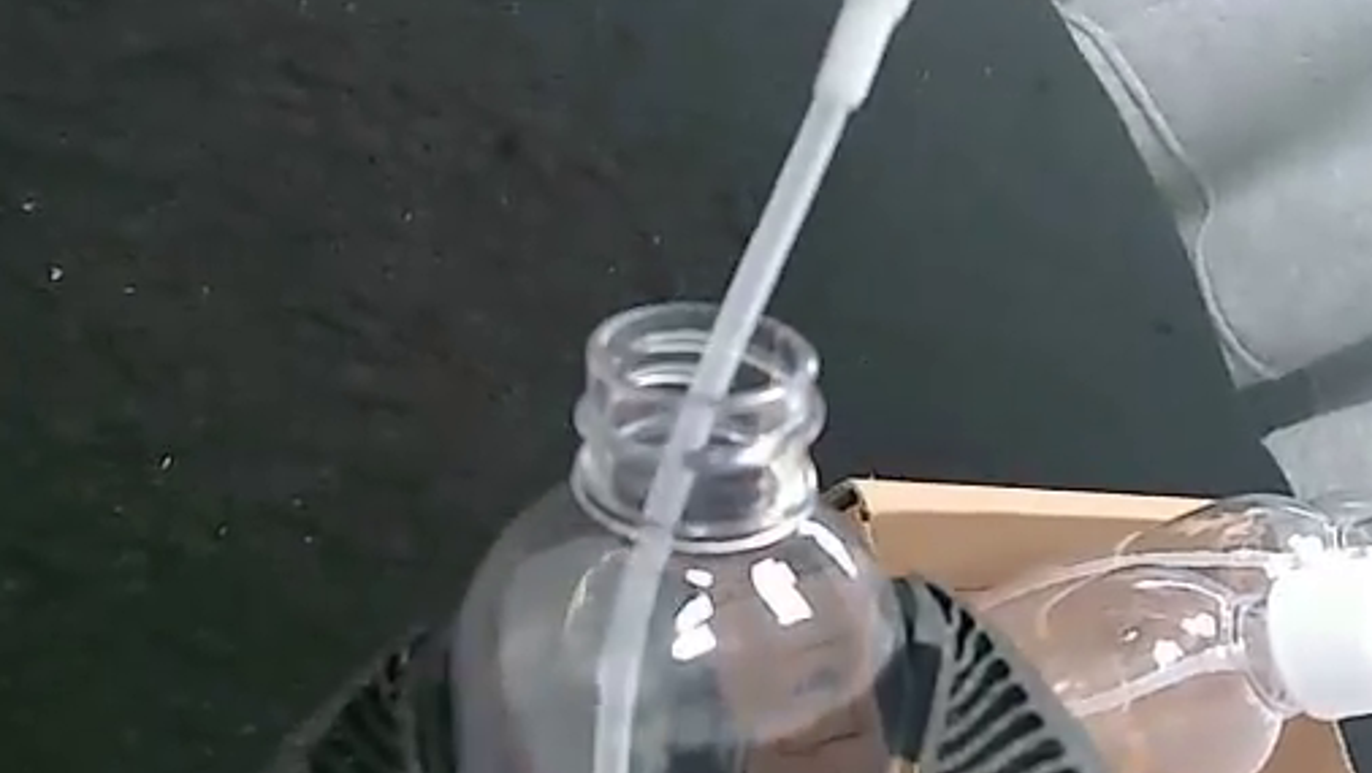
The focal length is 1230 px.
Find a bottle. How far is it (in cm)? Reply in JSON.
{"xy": [763, 758], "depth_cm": 12.1}
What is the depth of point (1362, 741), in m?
0.42
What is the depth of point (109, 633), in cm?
18.7
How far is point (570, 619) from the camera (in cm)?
11.9
